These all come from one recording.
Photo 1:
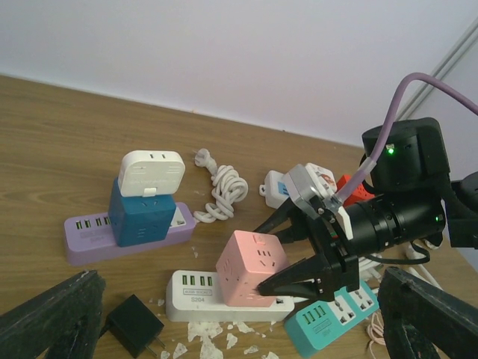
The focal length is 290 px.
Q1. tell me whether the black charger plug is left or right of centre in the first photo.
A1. left

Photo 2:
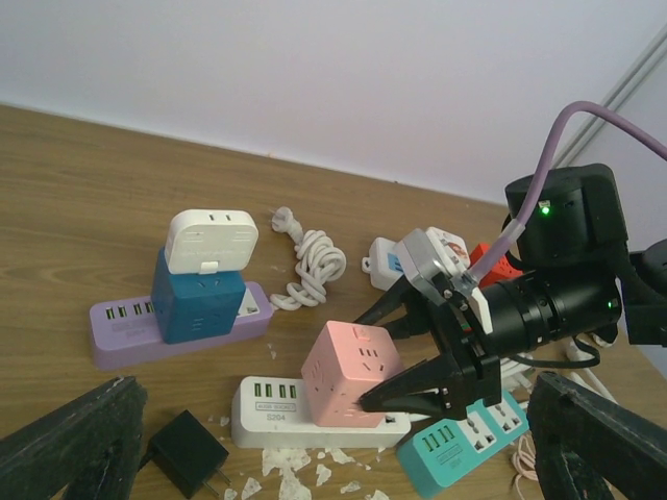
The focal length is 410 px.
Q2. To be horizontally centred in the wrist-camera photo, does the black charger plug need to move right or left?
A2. right

